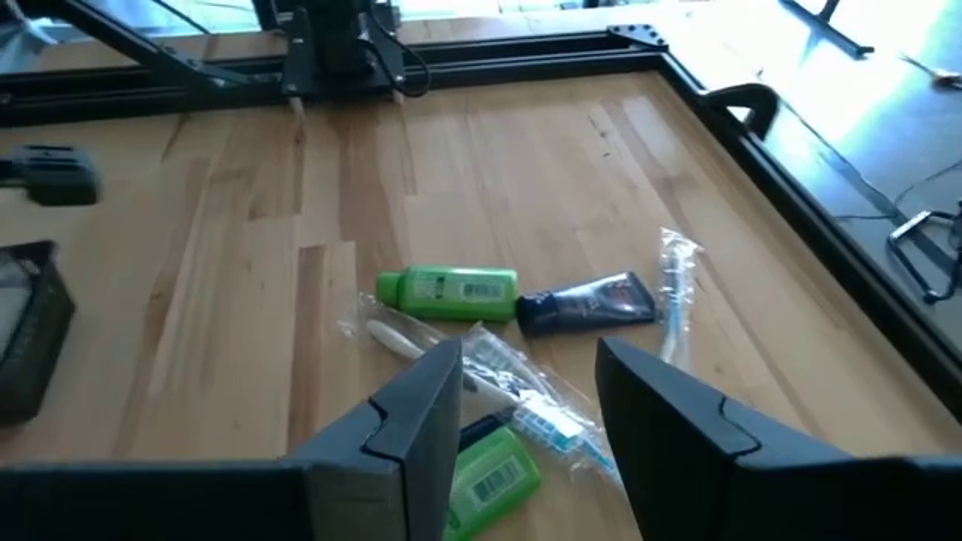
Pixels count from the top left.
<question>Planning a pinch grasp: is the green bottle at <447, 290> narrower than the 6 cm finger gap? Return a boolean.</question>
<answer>True</answer>
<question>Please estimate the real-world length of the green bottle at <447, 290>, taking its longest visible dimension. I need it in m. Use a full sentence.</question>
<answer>Measured end to end, the green bottle at <447, 290> is approximately 0.096 m.</answer>
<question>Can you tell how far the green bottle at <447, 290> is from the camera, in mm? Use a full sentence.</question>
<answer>The green bottle at <447, 290> is at a depth of 328 mm.</answer>
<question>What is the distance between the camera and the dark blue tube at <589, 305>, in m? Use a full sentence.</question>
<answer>Measured from the camera, the dark blue tube at <589, 305> is 0.330 m away.</answer>
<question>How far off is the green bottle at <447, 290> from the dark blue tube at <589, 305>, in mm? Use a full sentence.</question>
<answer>The estimated distance from the green bottle at <447, 290> to the dark blue tube at <589, 305> is 97 mm.</answer>
